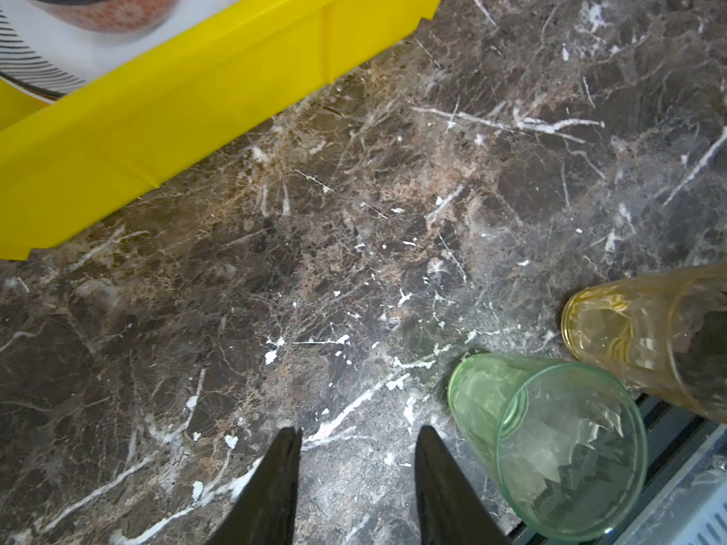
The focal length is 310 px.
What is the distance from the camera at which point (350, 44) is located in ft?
0.72

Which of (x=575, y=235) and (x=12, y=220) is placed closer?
(x=12, y=220)

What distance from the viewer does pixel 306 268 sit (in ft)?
0.79

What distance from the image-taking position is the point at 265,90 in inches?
8.24

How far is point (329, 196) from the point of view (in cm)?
24.6

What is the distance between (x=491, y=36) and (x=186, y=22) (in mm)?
244

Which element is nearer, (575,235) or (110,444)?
(110,444)

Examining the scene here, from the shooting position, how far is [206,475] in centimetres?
22.3

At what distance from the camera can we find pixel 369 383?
0.24 metres

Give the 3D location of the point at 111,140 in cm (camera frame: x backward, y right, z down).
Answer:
(-16.1, -13.5, -6.6)

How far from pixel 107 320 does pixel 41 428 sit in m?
0.08

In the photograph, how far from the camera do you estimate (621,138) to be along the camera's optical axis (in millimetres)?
277

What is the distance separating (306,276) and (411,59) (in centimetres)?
19.3

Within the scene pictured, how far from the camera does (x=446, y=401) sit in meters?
0.24

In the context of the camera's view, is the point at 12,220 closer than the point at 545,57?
Yes

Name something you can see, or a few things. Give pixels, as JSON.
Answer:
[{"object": "green tumbler", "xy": [547, 443]}]

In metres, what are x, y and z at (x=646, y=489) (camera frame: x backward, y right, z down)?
(-0.255, 0.231, 0.166)

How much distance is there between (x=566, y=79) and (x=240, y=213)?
0.30m
